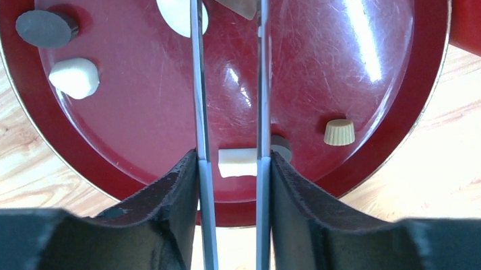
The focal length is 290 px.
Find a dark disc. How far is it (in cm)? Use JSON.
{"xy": [47, 27], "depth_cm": 19.0}
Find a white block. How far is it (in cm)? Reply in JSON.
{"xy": [238, 161], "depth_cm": 24.8}
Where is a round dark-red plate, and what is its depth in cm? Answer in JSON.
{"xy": [364, 44], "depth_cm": 21.7}
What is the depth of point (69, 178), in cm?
28.0
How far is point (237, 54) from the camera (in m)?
0.219
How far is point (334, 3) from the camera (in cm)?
20.2
